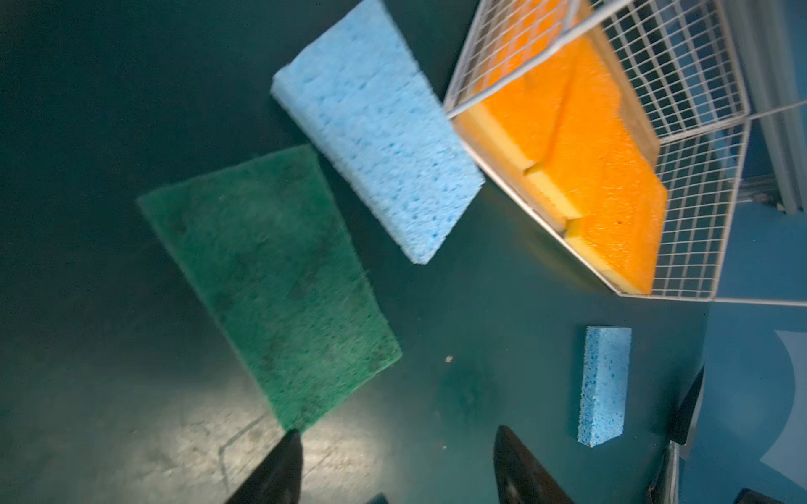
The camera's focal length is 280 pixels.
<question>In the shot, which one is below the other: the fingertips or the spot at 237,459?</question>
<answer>In the shot, the spot at 237,459 is below the fingertips.</answer>
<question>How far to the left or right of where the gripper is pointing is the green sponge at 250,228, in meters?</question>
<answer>0.07 m to the left, more or less.</answer>
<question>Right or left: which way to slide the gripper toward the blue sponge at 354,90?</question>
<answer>It's left for the blue sponge at 354,90.</answer>
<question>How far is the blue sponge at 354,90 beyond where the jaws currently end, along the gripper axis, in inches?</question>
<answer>Roughly 4 in ahead of the tips.</answer>
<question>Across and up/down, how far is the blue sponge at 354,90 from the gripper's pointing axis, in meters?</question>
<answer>Move the gripper 0.02 m to the left and 0.10 m up.</answer>
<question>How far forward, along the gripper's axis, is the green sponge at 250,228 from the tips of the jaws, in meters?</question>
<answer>Estimated 0.07 m.</answer>
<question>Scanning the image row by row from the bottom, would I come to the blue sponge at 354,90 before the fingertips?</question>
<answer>No.</answer>
